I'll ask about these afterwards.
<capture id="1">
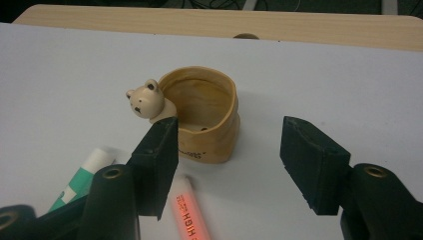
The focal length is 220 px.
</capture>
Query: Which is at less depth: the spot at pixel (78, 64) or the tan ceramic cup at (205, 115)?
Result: the tan ceramic cup at (205, 115)
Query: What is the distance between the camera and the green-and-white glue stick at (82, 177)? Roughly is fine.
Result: 0.22 m
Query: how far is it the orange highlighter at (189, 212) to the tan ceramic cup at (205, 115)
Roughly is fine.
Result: 0.10 m
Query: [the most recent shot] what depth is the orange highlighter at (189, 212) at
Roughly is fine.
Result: 0.20 m
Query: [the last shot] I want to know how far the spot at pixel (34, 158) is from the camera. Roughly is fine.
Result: 0.28 m
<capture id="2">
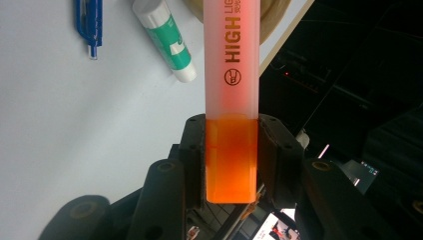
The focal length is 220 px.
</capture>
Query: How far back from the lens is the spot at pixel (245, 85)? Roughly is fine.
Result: 0.08 m
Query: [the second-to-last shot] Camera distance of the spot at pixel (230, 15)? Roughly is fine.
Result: 0.38 m
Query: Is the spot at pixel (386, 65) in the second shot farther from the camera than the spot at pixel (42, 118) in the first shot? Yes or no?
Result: yes
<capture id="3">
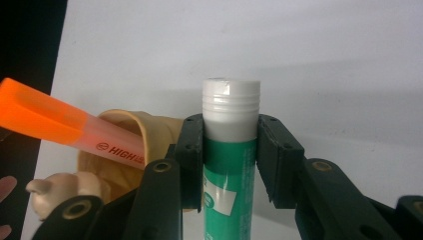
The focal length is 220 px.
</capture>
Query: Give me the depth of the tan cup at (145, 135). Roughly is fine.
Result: 0.11 m
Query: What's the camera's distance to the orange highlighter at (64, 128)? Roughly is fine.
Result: 0.12 m
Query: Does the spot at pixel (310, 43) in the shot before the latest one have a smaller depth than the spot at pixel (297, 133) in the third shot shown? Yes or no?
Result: no
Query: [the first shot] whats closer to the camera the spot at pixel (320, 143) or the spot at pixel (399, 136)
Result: the spot at pixel (320, 143)
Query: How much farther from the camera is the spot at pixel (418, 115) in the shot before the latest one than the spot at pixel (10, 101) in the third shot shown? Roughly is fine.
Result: 1.63 m
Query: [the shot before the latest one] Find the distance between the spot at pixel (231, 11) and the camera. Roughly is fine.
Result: 0.08 m
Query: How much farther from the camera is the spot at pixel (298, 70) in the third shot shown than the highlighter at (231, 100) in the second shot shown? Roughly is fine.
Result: 0.07 m
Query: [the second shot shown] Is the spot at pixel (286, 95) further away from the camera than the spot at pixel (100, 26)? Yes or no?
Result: yes
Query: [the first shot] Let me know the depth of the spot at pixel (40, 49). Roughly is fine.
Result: 0.39 m
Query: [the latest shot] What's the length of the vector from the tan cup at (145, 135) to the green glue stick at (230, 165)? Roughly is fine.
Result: 0.05 m
